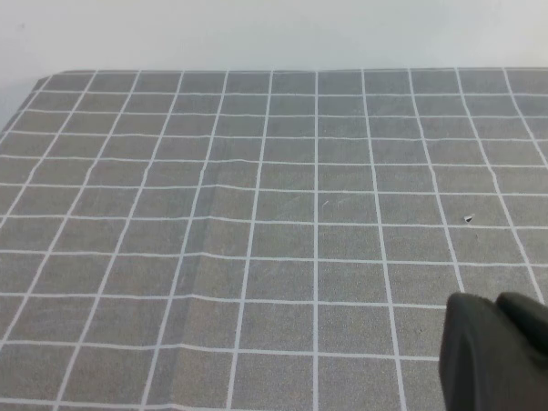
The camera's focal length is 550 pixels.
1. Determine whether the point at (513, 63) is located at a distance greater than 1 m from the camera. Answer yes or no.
No.
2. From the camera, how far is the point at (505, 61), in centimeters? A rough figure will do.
60 cm.
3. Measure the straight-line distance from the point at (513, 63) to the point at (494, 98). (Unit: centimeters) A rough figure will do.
7 cm.
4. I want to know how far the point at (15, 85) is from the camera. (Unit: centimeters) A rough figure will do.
63 cm.
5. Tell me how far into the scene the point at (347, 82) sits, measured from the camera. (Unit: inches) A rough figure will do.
23 in.
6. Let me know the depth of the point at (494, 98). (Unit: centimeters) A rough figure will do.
56 cm.
